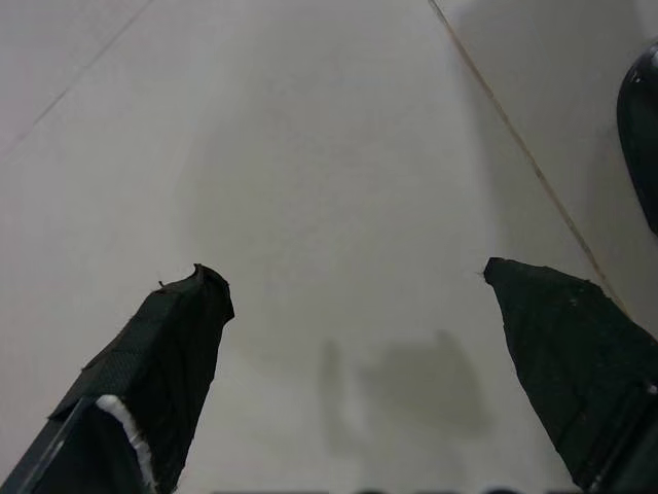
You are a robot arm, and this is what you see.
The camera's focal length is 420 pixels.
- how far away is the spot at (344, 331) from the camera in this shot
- 0.243 m
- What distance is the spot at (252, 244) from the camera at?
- 0.264 m
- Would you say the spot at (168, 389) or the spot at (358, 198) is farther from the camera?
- The spot at (358, 198)
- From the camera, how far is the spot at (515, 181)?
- 0.220 m
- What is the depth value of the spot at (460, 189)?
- 0.227 m
